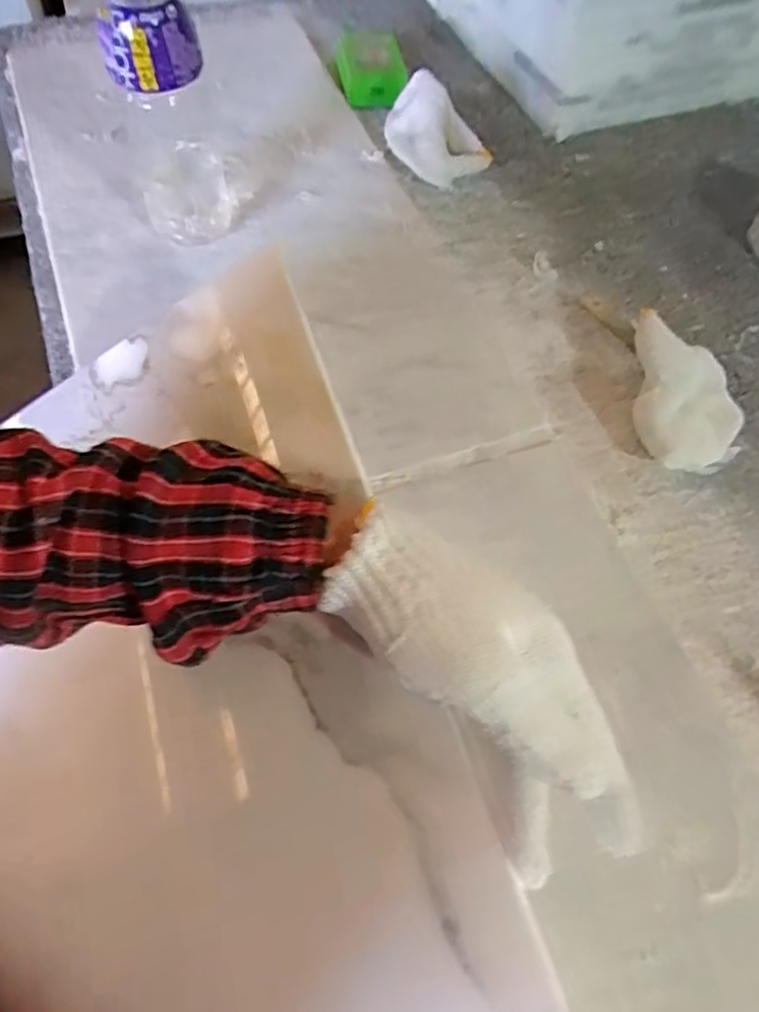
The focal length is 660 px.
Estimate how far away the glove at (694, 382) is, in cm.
46.9
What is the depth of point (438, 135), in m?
0.566
